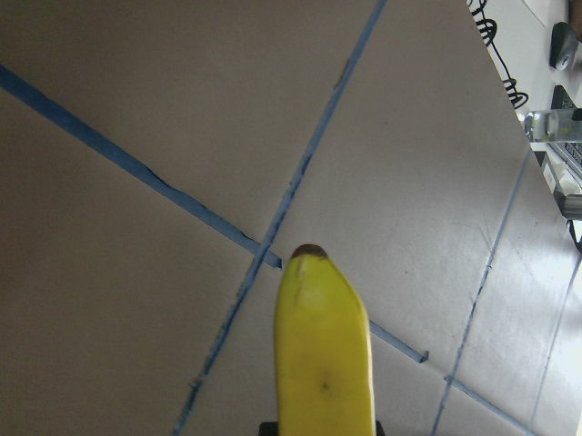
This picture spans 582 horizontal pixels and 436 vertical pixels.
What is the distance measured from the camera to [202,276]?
30.3 cm

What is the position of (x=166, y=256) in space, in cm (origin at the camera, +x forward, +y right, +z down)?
(28.4, -8.4, 2.4)

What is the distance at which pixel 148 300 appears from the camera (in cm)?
27.9

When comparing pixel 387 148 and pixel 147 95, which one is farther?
pixel 387 148

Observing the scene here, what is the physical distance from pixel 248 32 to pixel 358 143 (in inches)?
5.74

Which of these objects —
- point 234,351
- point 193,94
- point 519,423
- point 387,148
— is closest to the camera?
point 193,94

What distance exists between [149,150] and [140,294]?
94mm

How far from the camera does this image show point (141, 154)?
0.267 meters

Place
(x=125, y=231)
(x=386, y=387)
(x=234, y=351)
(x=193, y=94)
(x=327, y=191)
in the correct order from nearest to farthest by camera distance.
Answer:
(x=125, y=231) < (x=193, y=94) < (x=234, y=351) < (x=327, y=191) < (x=386, y=387)

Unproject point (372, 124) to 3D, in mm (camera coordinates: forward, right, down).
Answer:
(408, 78, -92)

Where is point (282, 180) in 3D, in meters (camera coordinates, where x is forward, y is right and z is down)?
(0.343, -0.007, -0.033)

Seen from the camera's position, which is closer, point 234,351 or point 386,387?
point 234,351

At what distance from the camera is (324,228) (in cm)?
37.9

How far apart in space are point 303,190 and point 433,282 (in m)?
0.241

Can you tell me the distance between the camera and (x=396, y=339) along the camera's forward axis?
0.468 metres

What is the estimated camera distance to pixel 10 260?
0.226 meters

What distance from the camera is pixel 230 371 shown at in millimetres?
326

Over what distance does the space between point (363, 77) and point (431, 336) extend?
32.0 cm

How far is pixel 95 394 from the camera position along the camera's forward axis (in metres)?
0.262

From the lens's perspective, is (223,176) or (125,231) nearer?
(125,231)

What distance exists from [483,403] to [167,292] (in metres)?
0.556

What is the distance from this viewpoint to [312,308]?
0.433 ft

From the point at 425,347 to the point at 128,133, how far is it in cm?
41.5
